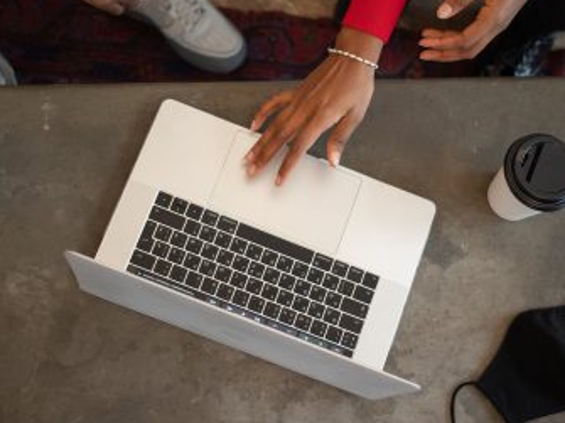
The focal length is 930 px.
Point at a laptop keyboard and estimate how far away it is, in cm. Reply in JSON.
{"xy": [253, 273], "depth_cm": 103.8}
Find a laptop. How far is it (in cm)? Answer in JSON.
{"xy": [262, 251], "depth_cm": 104.2}
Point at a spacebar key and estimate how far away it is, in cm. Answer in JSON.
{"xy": [275, 243], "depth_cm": 104.6}
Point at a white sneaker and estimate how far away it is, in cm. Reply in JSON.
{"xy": [191, 21], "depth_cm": 167.7}
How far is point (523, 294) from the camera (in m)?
1.078
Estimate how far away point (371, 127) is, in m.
1.115
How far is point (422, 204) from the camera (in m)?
1.079
